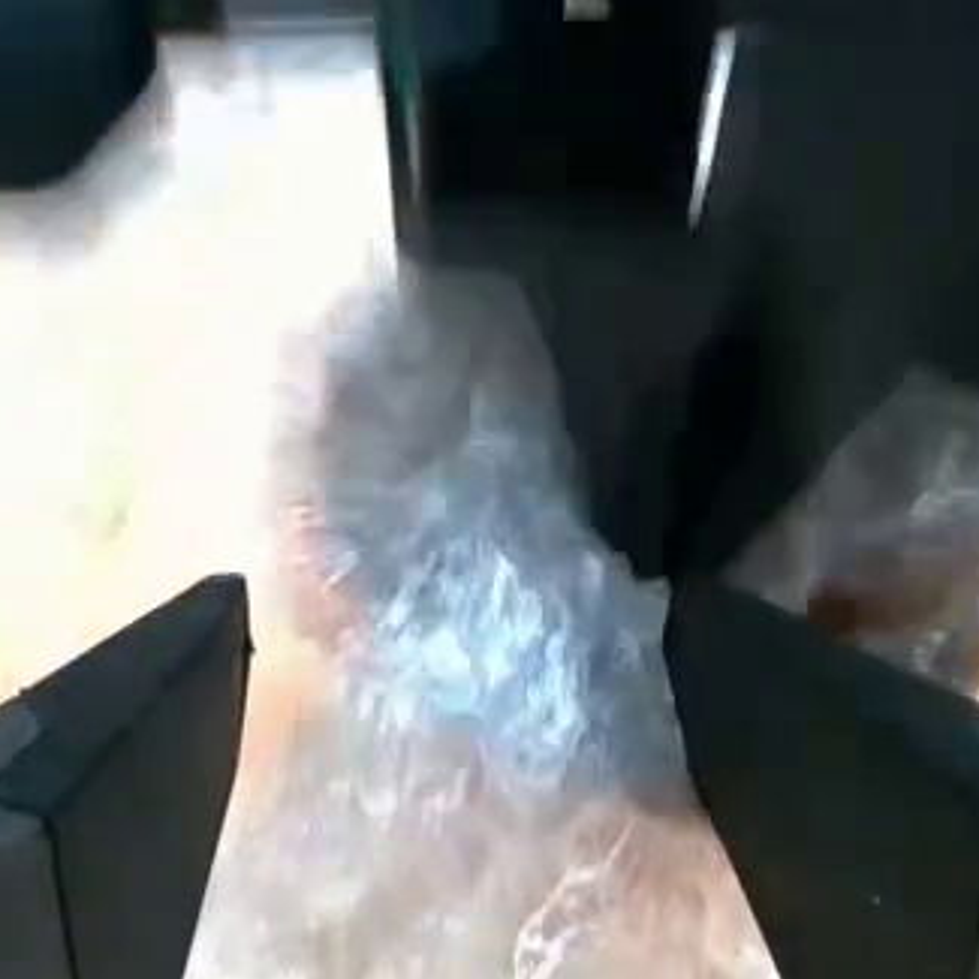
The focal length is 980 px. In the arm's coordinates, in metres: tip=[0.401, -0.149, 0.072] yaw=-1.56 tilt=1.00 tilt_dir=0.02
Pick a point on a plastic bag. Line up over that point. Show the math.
Plastic bag: at (378, 844)
Spot straight below the gripper: (454, 818)
Error right in the image ≈ -0.013 m
Error up in the image ≈ -0.004 m
Image right, in the arm's axes = (cos(yaw), sin(yaw)) = (cos(-1.56), sin(-1.56)) = (0.011, -1.000)
Image up, in the arm's axes = (-sin(yaw), cos(yaw)) = (1.000, 0.011)
Move = error right × image right + error up × image up = -0.013 × (0.011, -1.000) + (-0.004) × (1.000, 0.011) = (-0.004, 0.013) m
Goal = tip + move = (0.401, -0.149) + (-0.004, 0.013) = (0.397, -0.136) m
Distance to move = √((-0.004)² + 0.013²) = 0.014 m
Lined up to begin with (within 0.02 m)? 0.014 < 0.02, so yes
